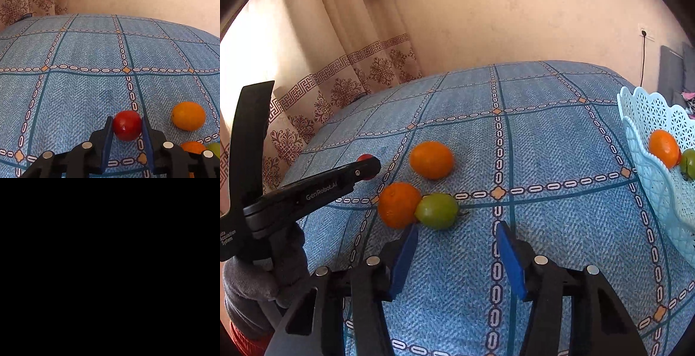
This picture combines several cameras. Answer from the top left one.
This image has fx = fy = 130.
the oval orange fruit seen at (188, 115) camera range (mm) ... 123
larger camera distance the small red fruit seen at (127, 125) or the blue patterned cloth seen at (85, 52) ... blue patterned cloth
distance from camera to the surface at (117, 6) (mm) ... 861
